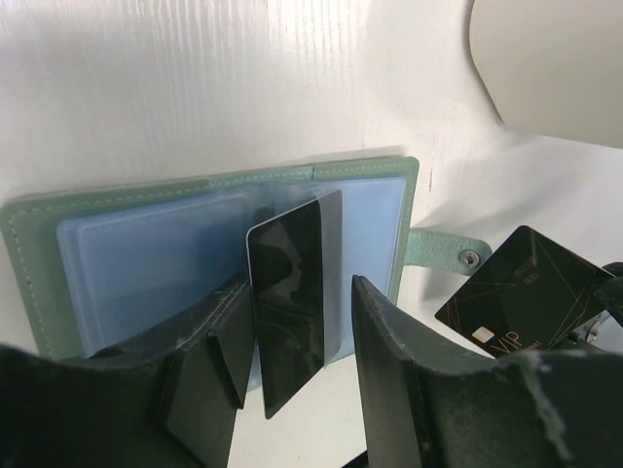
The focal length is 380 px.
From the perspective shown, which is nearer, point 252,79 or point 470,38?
point 252,79

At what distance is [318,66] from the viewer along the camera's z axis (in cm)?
14.5

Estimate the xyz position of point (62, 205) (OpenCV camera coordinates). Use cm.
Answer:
(-7.5, -1.0, 11.2)

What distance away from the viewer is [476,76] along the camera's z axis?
0.20 m

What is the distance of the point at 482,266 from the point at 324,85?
0.12 m

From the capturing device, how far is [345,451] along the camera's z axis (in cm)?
25.5

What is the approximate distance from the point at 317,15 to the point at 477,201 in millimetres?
154

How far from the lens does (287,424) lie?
0.21 meters

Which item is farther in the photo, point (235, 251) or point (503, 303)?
point (503, 303)

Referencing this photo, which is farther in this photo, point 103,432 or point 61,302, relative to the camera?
point 61,302

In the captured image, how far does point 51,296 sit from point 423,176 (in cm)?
17.1

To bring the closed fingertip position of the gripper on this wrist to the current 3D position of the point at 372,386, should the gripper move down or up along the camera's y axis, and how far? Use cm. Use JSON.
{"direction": "down", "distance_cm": 1.9}

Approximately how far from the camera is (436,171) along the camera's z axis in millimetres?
206

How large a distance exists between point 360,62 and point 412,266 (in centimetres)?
11.8

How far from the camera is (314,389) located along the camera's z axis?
8.35 inches

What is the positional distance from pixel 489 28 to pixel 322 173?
0.10 meters

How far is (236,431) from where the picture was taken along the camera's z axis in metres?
0.19

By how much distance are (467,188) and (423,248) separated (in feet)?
0.16

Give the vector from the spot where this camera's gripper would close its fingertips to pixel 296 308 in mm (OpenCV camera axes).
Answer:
(-3, 13, 9)

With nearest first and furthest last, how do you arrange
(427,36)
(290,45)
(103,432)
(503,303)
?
(103,432)
(290,45)
(427,36)
(503,303)

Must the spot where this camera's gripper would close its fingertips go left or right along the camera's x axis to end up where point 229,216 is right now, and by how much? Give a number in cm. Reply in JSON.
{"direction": "left", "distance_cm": 2.8}

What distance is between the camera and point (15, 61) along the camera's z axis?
0.316ft

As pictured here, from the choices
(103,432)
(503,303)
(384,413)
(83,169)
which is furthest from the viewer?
(503,303)

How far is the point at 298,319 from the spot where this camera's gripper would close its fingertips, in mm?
21

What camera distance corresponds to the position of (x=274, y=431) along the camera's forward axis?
0.673 ft

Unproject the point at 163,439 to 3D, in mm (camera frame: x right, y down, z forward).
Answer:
(-27, 35, 66)

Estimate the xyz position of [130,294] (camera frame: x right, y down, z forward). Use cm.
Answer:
(-6.4, 2.0, 13.2)
